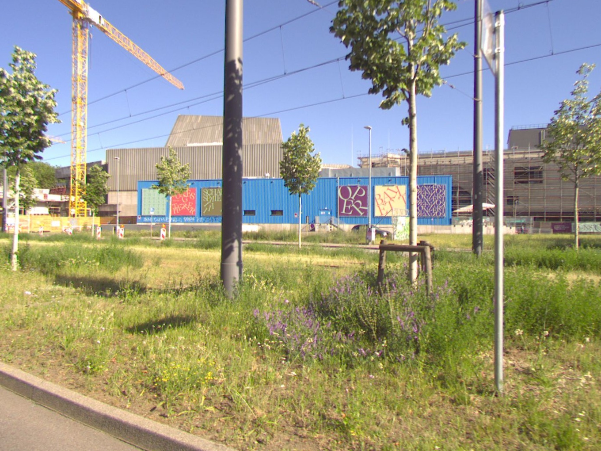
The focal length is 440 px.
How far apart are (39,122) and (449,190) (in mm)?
55997

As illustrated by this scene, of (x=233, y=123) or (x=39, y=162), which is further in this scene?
(x=39, y=162)

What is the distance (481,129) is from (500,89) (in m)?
13.8

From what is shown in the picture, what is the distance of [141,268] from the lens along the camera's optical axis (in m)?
12.6

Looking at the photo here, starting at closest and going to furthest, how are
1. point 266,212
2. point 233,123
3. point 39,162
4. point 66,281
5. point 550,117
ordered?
point 233,123
point 66,281
point 39,162
point 550,117
point 266,212

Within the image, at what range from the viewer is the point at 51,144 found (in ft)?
39.5

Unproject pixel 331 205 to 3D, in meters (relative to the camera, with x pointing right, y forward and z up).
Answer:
(4.51, 64.35, 2.81)

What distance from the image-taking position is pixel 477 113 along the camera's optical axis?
1598cm

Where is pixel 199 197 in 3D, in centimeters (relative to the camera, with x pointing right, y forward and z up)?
(-1590, 6924, 423)

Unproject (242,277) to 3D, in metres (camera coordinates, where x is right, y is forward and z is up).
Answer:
(-1.46, 11.21, -1.29)

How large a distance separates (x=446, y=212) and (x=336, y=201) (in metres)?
15.3

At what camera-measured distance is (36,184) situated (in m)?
41.1

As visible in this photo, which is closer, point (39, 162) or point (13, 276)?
point (13, 276)

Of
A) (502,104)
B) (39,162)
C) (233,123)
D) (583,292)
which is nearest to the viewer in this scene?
(502,104)

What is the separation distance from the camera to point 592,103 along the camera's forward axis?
1379 centimetres

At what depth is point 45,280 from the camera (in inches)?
424

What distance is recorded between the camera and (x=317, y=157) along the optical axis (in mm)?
21762

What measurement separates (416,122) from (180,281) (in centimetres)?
732

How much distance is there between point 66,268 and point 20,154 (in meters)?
3.26

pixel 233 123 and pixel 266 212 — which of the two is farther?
pixel 266 212

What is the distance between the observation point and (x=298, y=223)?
6541 cm

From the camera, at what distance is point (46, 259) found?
13.0 m

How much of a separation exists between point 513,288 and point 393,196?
58.0 metres
